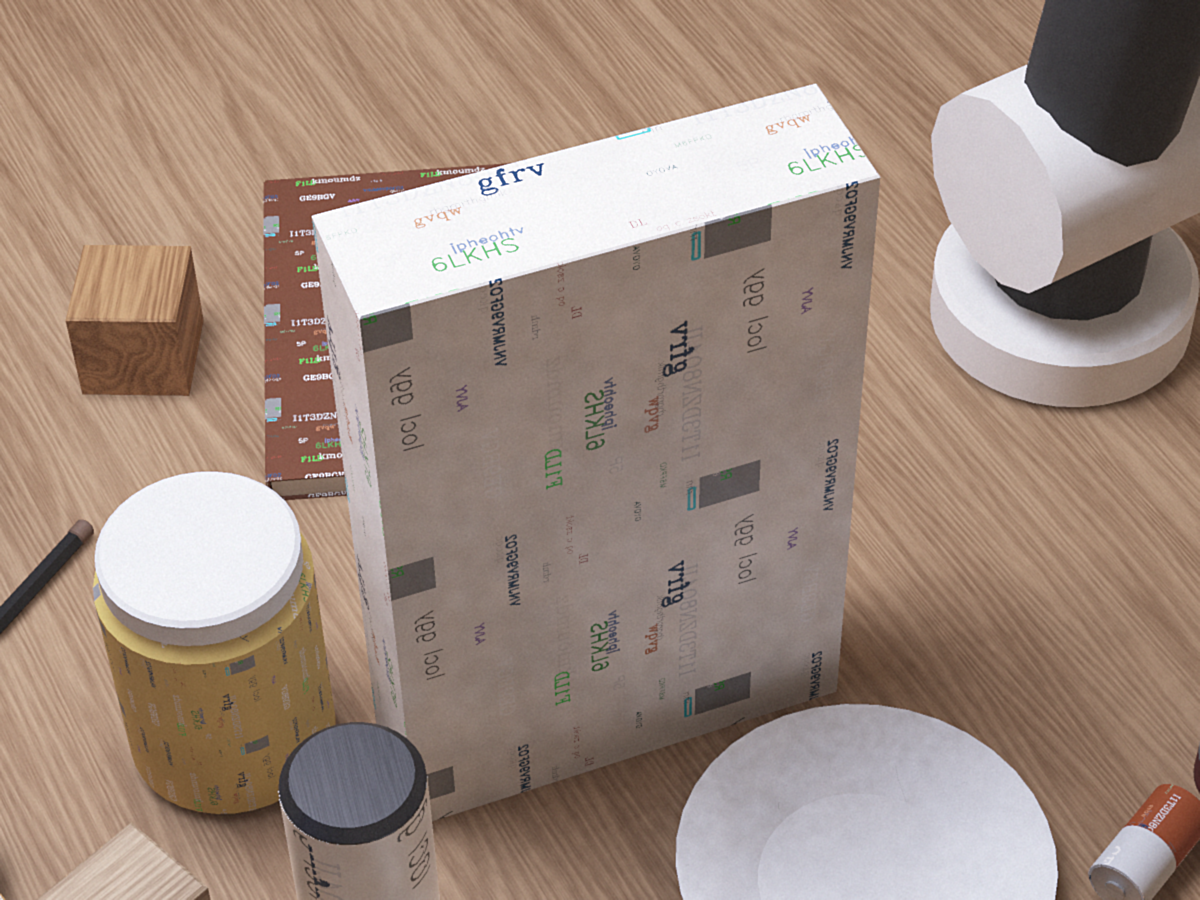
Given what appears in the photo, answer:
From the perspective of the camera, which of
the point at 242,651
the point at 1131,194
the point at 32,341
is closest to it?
the point at 242,651

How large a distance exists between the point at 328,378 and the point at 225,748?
0.244 meters

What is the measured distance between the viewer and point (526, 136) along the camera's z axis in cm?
138.1

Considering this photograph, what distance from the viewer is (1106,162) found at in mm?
1156

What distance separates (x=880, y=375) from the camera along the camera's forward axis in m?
1.261

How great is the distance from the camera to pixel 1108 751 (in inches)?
43.72

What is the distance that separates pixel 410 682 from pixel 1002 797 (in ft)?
0.813

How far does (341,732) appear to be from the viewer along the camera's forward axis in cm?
95.7

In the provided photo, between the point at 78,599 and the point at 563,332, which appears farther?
the point at 78,599

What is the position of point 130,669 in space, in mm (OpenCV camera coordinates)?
(-183, 86, 1033)

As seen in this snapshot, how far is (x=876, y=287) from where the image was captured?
1301mm

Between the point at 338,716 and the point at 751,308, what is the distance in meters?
0.299

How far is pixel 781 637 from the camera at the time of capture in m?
1.090

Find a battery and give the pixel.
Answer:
(1148, 846)

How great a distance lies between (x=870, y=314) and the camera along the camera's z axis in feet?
4.228

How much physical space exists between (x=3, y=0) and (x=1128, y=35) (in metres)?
0.666

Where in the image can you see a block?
[135, 320]

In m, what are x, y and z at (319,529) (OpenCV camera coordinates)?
(-0.127, 0.036, 1.200)
